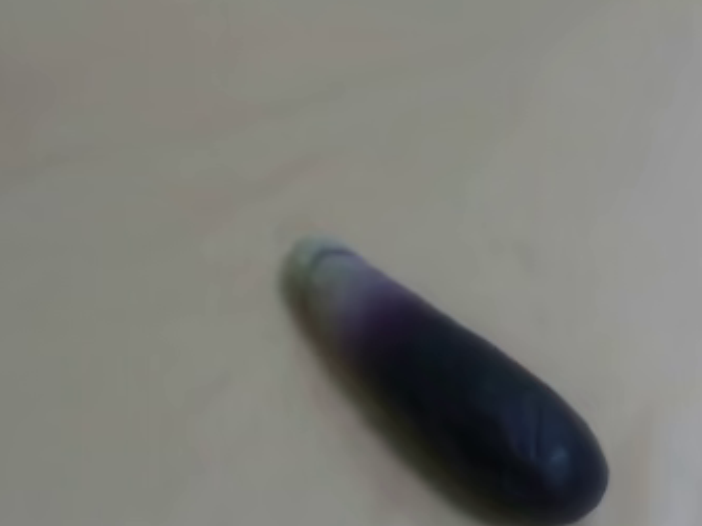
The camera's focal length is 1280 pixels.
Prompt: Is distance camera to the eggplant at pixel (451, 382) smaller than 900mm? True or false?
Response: true

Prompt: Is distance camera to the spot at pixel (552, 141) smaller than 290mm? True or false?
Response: false

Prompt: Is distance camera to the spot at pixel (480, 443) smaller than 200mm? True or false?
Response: false

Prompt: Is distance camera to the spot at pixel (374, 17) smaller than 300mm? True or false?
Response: false

